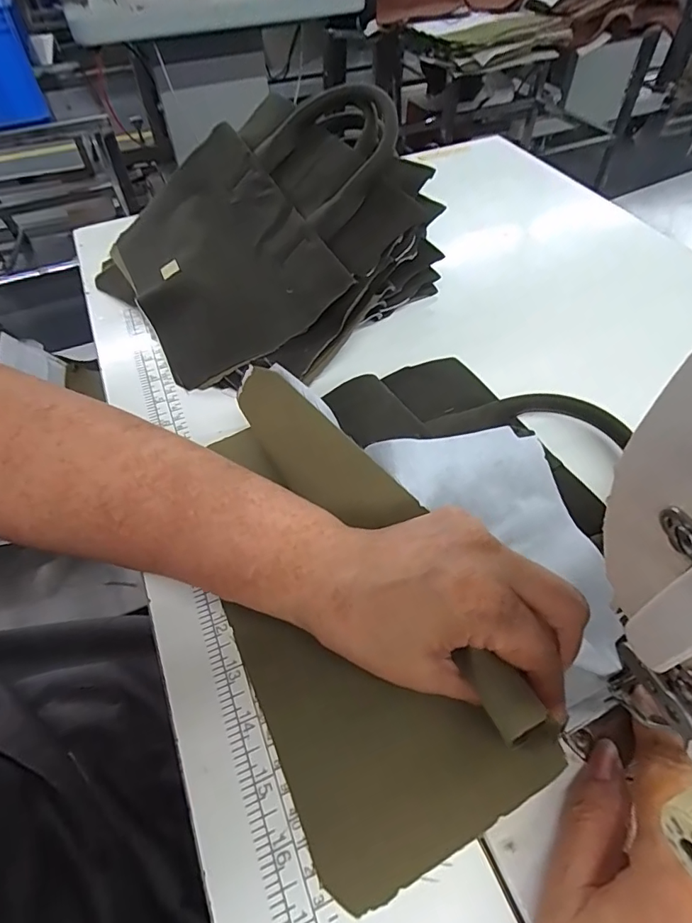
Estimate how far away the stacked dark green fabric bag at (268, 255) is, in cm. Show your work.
Edges: (97, 289), (382, 89)
Actual size ~ 29.3 cm
Size in the image = sqrt((382 - 97)**2 + (289 - 89)**2) = 348 px
Focal length ~ 490 px
Depth = focal length * actual size / size in the image = 490 * 29.3 / 348 = 41.3 cm
